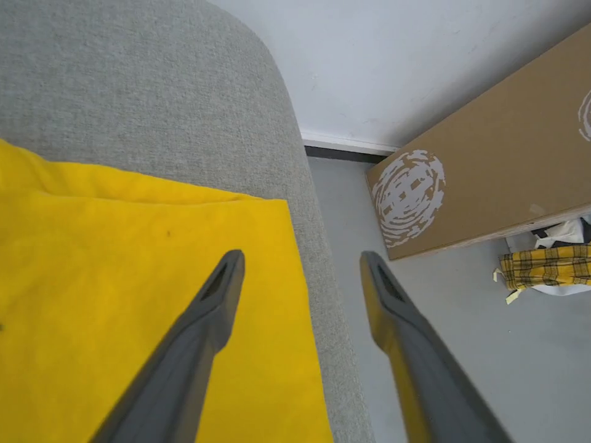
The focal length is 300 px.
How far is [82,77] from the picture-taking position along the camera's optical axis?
175 mm

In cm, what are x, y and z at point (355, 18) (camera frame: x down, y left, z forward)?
(-27.2, -8.0, 39.7)

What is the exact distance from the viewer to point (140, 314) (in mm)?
123

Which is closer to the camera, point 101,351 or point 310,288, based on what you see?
point 101,351

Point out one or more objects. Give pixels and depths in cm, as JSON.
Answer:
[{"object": "long brown cardboard box", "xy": [525, 147], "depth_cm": 48.1}, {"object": "yellow garment", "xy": [93, 295], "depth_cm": 11.5}]

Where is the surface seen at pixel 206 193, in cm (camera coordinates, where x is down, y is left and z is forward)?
(-1.6, 5.2, 17.8)

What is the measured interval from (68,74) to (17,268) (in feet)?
0.41

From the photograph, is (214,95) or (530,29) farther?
(530,29)

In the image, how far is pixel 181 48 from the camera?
22.4cm

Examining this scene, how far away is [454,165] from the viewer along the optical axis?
0.58 meters

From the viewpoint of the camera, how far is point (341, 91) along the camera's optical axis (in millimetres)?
533

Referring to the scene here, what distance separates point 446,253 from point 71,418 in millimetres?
900

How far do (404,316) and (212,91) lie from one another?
0.21 meters

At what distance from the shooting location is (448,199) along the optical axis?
597mm

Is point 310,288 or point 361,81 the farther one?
point 361,81

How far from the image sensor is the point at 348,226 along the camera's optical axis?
2.312 feet

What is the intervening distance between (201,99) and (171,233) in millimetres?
116

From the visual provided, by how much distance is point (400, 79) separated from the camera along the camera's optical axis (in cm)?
52.7
